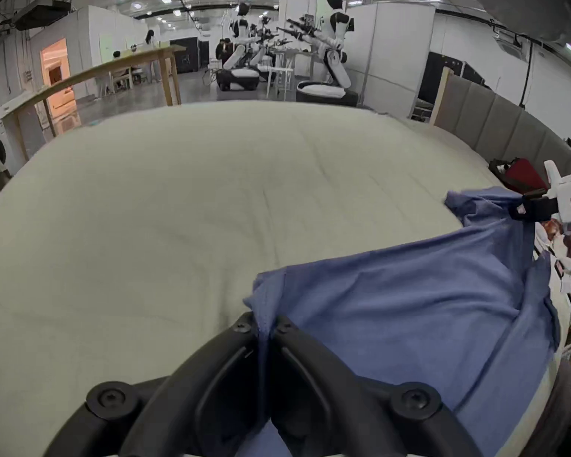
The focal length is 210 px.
> how far away is the spot at pixel (314, 176) from the camera in this shot
Report lengths in inches. Roughly is fine. Don't use digits.
thirteen inches
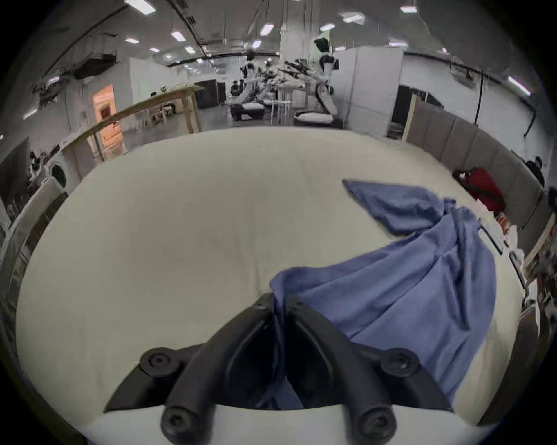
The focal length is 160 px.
> how far away is the spot at pixel (278, 201) from the camera in this shot
Report lengths in inches. Roughly is fine. Don't use digits.
ten inches
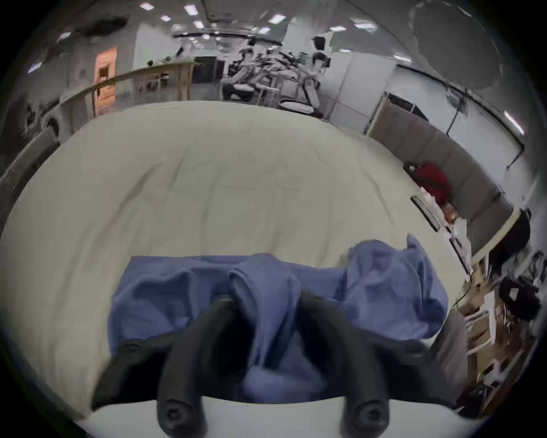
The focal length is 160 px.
> how far away is the spot at pixel (401, 198) from the camera in this shot
Report lengths in inches. Roughly is fine. Don't use digits.
sixteen inches
